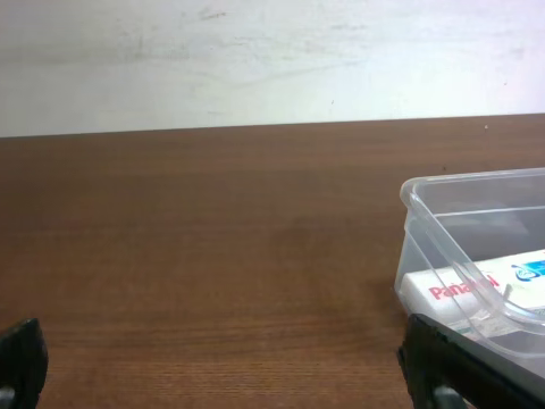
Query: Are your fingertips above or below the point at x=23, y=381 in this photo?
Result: The fingertips appear above the point at x=23, y=381 in the photo.
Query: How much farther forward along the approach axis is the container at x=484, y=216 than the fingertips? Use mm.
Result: 188 mm forward.
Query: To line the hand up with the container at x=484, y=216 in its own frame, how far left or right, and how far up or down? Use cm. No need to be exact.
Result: It's 21 cm to the right and 6 cm down.
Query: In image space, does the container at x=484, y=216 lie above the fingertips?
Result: Yes.
